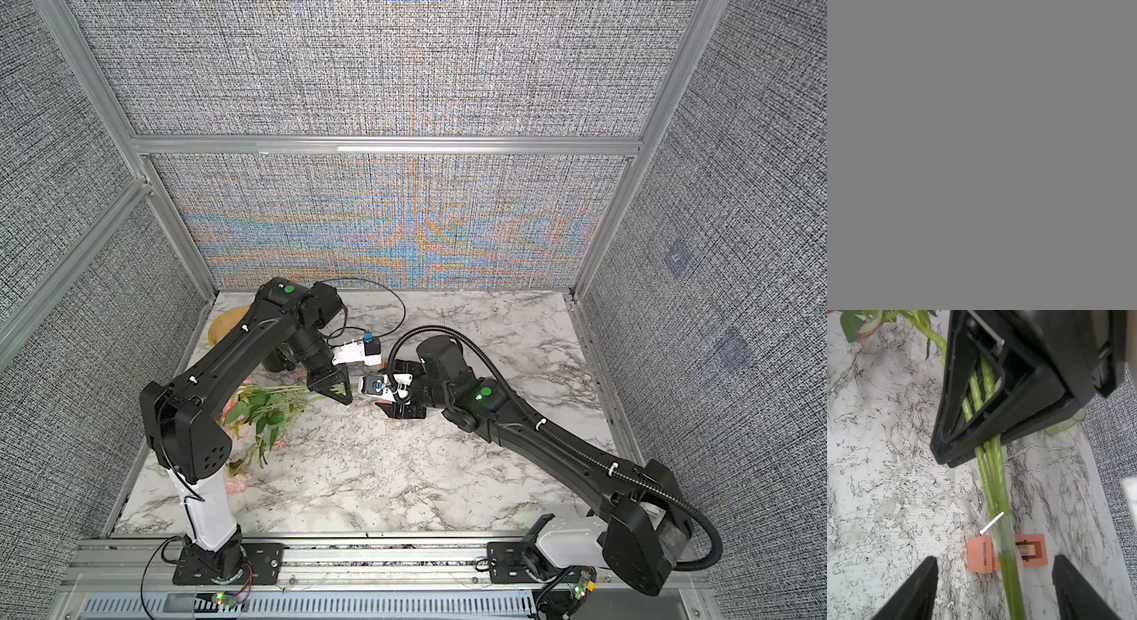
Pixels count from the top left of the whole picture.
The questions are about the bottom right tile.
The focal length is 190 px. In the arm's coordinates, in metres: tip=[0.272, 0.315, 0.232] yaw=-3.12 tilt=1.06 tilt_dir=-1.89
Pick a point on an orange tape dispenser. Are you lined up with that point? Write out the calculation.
Orange tape dispenser: pixel (979, 553)
Spot straight below the gripper: (999, 569)
Offset right in the image: about 0.072 m, after correcting for the viewing angle (in raw pixels, the point is left of the landing spot)
Offset up in the image: about 0.019 m
Image right, in the arm's axes = (cos(yaw), sin(yaw)) = (cos(-3.12), sin(-3.12)) = (-1.000, -0.022)
Image up, in the arm's axes = (-sin(yaw), cos(yaw)) = (0.022, -1.000)
Move = offset right * image right + offset up * image up = 0.072 * (-1.000, -0.022) + 0.019 * (0.022, -1.000) = (-0.072, -0.021) m
Target = tip + move = (0.272, 0.315) + (-0.072, -0.021) = (0.200, 0.294) m
Length of the move = sqrt((-0.072)^2 + (-0.021)^2) = 0.075 m
Lined up (within 0.02 m)? 0.075 >= 0.02, so no
